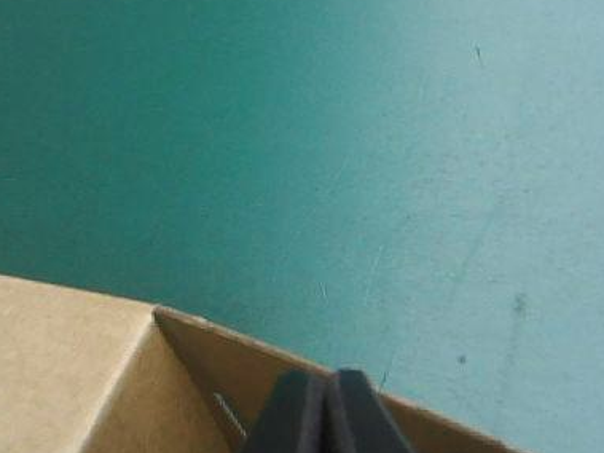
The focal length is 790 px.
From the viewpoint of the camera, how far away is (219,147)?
0.449 metres

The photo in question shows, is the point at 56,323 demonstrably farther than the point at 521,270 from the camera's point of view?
No

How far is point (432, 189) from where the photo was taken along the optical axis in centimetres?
41.0

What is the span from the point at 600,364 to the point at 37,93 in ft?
1.177

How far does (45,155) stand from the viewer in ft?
1.547

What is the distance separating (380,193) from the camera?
0.415 metres

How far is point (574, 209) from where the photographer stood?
1.276ft

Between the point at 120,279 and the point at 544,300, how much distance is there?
0.219 metres

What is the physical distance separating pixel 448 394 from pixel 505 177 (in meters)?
0.116

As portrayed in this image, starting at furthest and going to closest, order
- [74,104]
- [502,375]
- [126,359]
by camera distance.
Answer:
[74,104] > [502,375] > [126,359]

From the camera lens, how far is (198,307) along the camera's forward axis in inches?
16.16

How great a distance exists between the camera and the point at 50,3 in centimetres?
52.2

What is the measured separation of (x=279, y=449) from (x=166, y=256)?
341 mm

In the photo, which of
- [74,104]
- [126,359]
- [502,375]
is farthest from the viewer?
[74,104]

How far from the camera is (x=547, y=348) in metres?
0.364

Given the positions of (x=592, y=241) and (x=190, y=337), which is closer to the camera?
(x=190, y=337)

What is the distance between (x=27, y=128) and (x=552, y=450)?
346 millimetres

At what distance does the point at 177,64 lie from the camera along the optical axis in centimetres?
47.9

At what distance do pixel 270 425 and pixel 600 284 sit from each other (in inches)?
12.14

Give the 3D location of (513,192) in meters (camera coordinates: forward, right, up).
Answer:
(0.399, 0.108, 0.017)

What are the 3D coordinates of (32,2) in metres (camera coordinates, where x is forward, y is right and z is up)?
(0.526, -0.178, 0.148)

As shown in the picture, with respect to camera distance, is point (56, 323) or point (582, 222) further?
point (582, 222)

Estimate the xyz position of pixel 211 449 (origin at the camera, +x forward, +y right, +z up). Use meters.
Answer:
(0.275, -0.032, -0.077)
